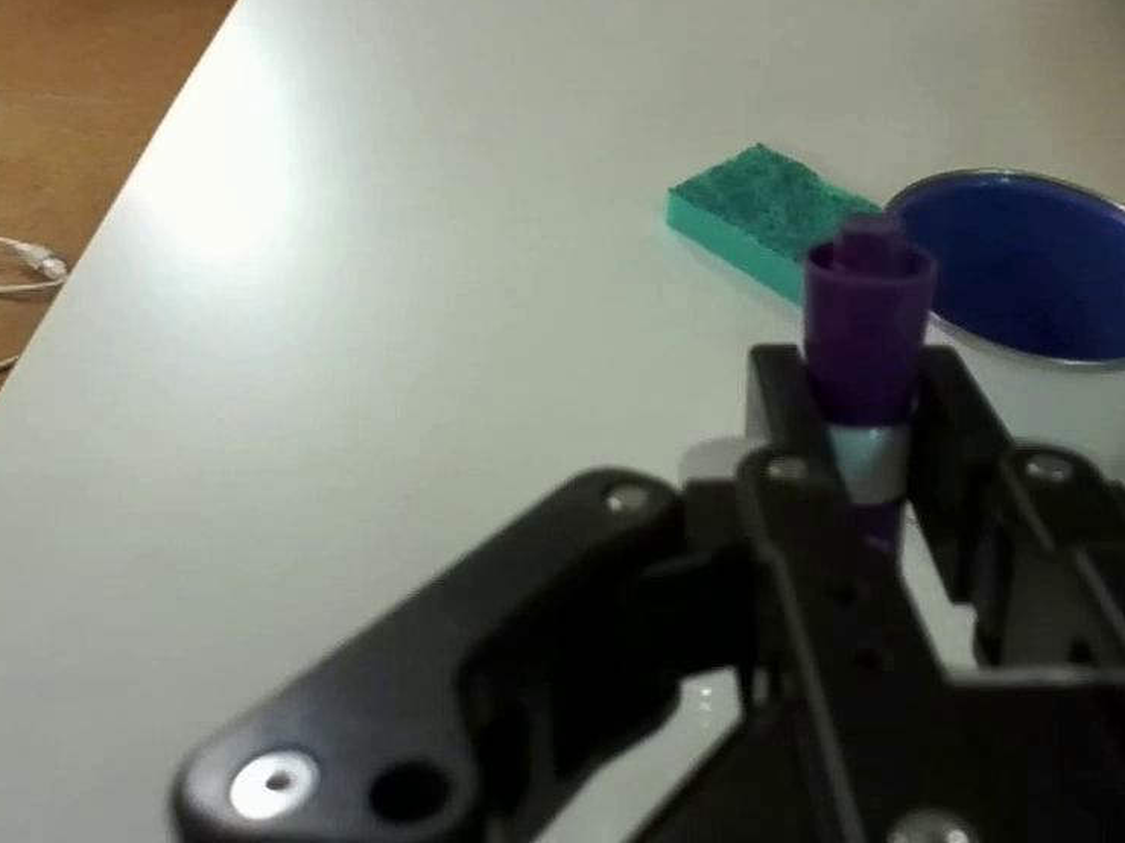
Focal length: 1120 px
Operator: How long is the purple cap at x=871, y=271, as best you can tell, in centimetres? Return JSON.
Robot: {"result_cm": 3}
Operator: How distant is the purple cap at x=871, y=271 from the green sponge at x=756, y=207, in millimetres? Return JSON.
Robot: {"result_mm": 340}
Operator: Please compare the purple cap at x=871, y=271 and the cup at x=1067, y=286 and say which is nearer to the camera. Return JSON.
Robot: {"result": "purple cap"}
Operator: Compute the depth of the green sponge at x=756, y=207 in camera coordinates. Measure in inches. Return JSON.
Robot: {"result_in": 20}
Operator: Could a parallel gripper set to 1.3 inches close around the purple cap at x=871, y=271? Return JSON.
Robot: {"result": true}
